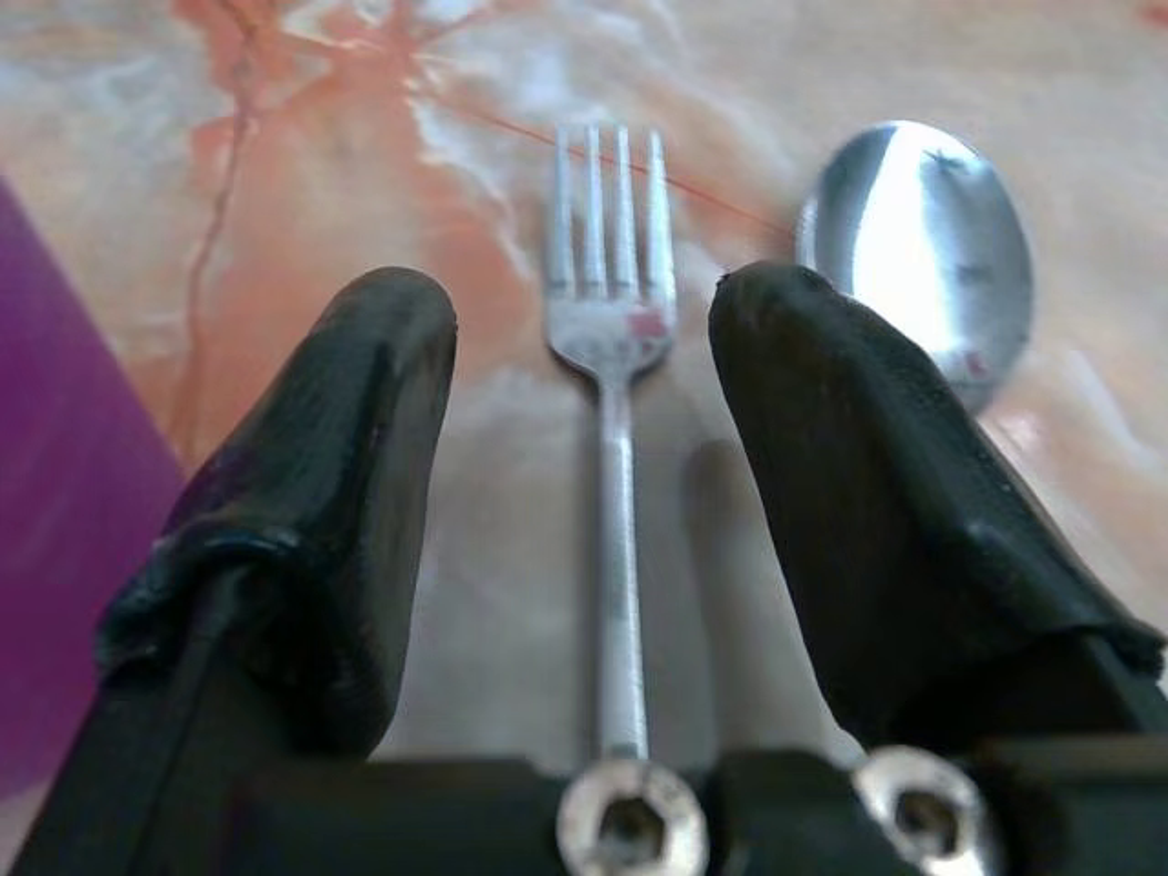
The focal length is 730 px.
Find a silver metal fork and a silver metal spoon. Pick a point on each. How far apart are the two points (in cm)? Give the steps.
Silver metal fork: at (612, 457), depth ~ 11.2 cm
Silver metal spoon: at (920, 247), depth ~ 11.9 cm
Offset in the image plane ~ 6.1 cm
Depth offset = 11.9 - 11.2 = 0.7 cm
Total distance = sqrt(offset in the image plane**2 + depth offset**2) = sqrt(6.1**2 + 0.7**2) = 6.1 cm
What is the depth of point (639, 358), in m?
0.123
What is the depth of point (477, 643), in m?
0.097
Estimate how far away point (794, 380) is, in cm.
8.0
